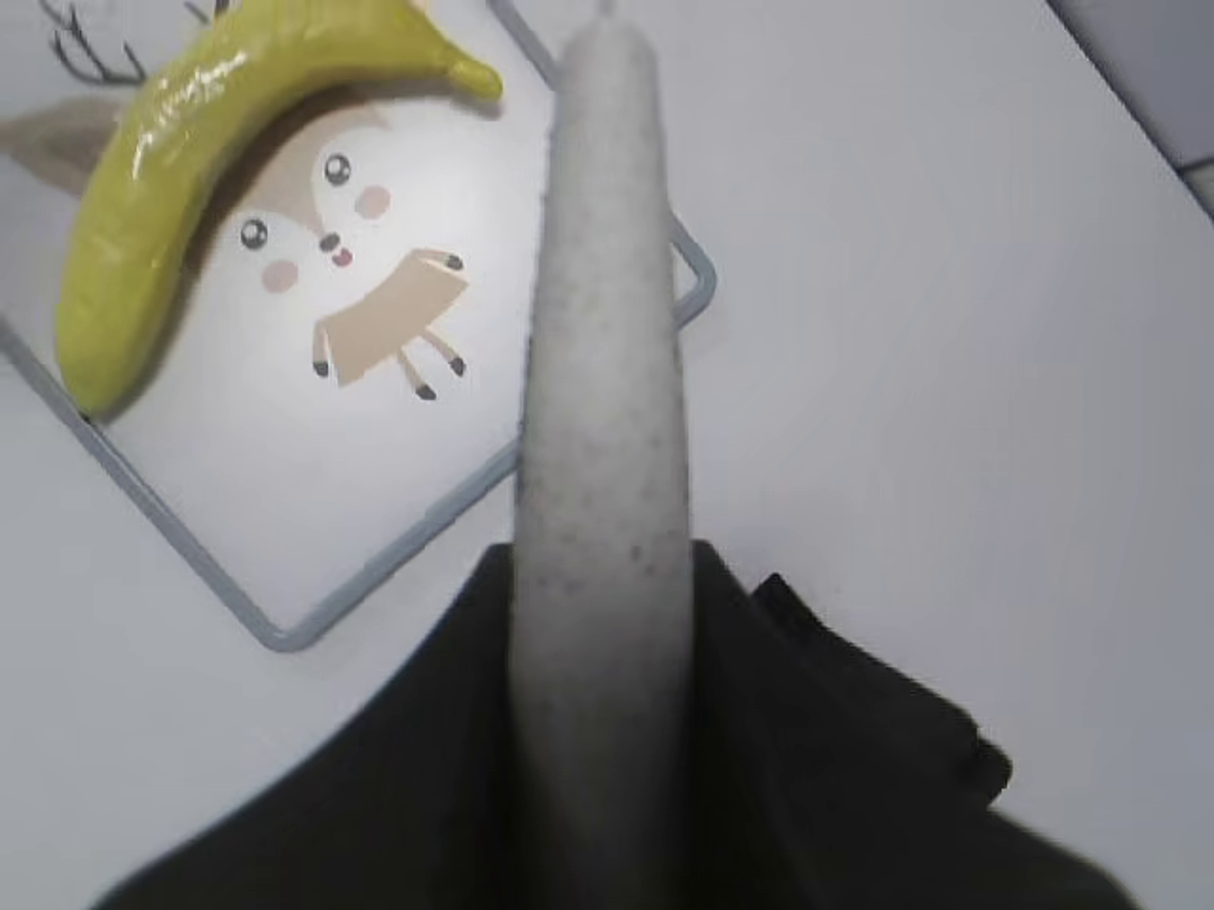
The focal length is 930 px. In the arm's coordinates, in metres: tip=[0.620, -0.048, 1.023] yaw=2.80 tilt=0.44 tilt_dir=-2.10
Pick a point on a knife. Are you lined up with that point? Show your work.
Knife: pixel (602, 283)
Spot straight below the gripper: (601, 615)
Offset right in the image ~ -0.001 m
Offset up in the image ~ 0.040 m
Image right, in the arm's axes = (cos(yaw), sin(yaw)) = (cos(2.80), sin(2.80)) = (-0.942, 0.335)
Image up, in the arm's axes = (-sin(yaw), cos(yaw)) = (-0.335, -0.942)
Move = offset right * image right + offset up * image up = -0.001 * (-0.942, 0.335) + 0.040 * (-0.335, -0.942) = (-0.012, -0.038) m
New position = tip + move = (0.620, -0.048) + (-0.012, -0.038) = (0.608, -0.086) m
Length of the move = sqrt((-0.012)**2 + (-0.038)**2) = 0.040 m
Lined up (within 0.02 m)? 0.040 >= 0.02, so no
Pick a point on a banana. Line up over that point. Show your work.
Banana: pixel (190, 171)
Spot straight below the gripper: (601, 615)
Offset right in the image ~ -0.113 m
Offset up in the image ~ 0.109 m
Image right, in the arm's axes = (cos(yaw), sin(yaw)) = (cos(2.80), sin(2.80)) = (-0.942, 0.335)
Image up, in the arm's axes = (-sin(yaw), cos(yaw)) = (-0.335, -0.942)
Move = offset right * image right + offset up * image up = -0.113 * (-0.942, 0.335) + 0.109 * (-0.335, -0.942) = (0.070, -0.141) m
New position = tip + move = (0.620, -0.048) + (0.070, -0.141) = (0.690, -0.189) m
Length of the move = sqrt(0.070**2 + (-0.141)**2) = 0.157 m
Lined up before moving (within 0.02 m)? 0.157 >= 0.02, so no
